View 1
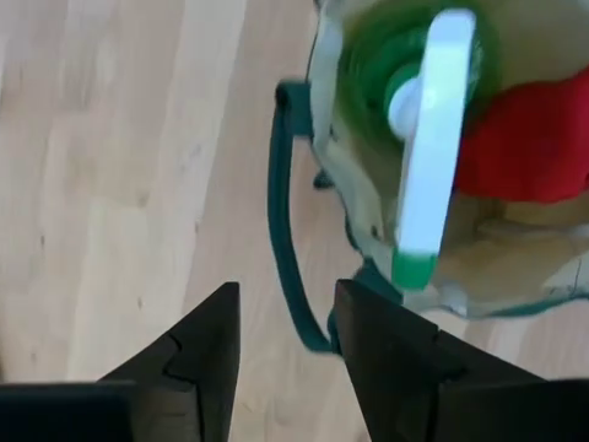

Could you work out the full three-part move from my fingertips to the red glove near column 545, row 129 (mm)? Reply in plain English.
126 mm to the right, 35 mm up and 88 mm forward, gripper frame.

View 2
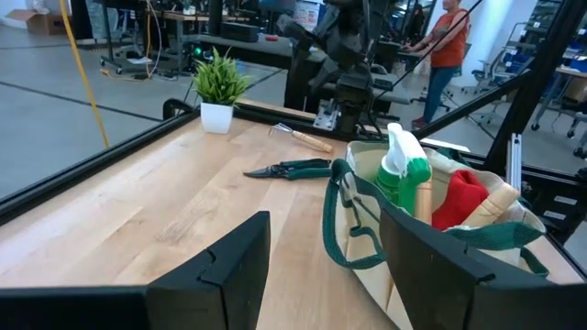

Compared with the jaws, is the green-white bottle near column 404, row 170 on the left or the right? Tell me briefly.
Hmm, right.

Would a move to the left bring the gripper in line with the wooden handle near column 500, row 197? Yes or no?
No.

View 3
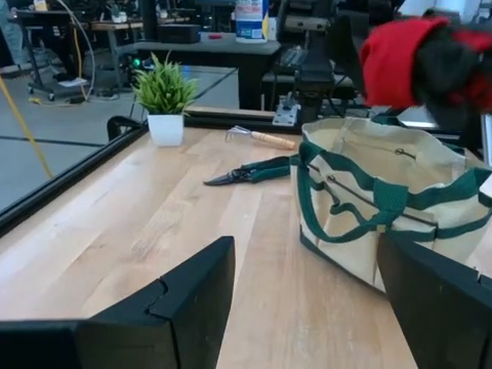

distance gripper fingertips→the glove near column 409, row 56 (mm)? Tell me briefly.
Estimated at 210 mm.

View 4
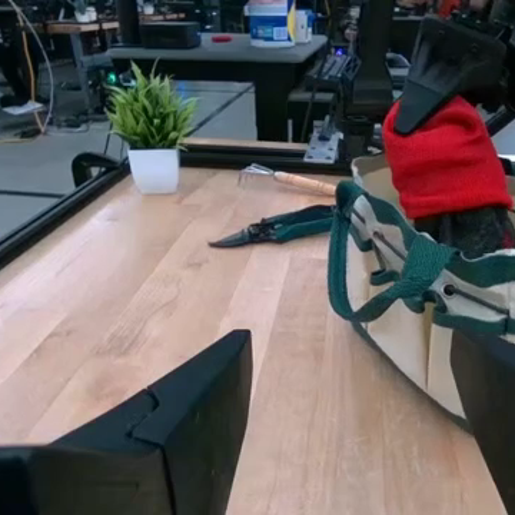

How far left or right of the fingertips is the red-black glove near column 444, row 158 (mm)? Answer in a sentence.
It's 76 mm to the right.

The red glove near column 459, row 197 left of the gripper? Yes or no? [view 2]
No.

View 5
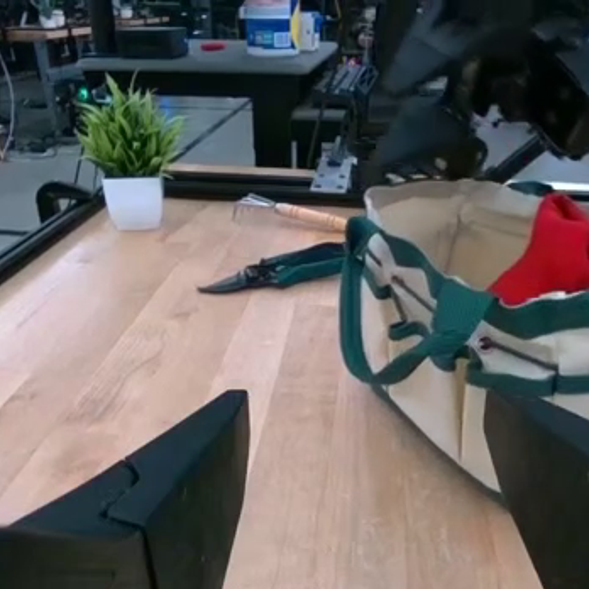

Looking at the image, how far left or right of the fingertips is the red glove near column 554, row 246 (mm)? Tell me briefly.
128 mm to the right, approximately.

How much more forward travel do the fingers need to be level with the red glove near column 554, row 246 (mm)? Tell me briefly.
Looks like 211 mm.

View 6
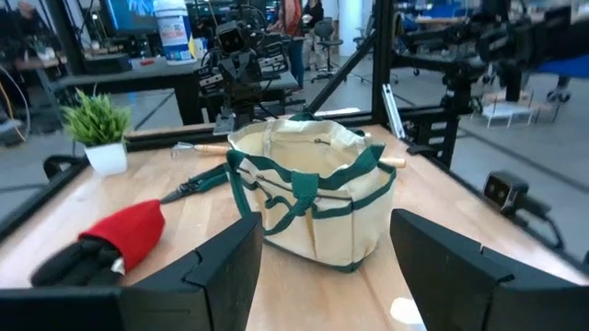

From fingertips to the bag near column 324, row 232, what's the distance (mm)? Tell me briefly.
approx 198 mm

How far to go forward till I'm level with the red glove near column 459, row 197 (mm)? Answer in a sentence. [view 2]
I'd say 168 mm.

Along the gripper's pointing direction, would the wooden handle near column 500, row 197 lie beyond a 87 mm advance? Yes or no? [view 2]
Yes.

